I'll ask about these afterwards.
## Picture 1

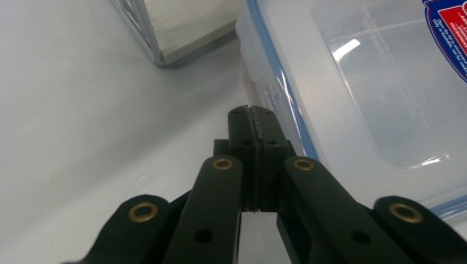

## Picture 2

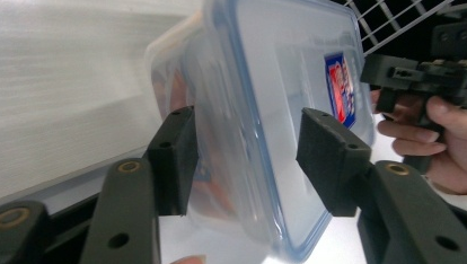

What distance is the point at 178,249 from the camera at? 0.136 m
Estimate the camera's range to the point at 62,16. 0.126 m
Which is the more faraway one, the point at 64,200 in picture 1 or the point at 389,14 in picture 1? The point at 389,14 in picture 1
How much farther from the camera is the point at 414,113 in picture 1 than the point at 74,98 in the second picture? 0.050 m
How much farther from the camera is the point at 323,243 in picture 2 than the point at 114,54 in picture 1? 0.055 m
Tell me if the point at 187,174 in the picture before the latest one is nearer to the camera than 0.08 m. Nope
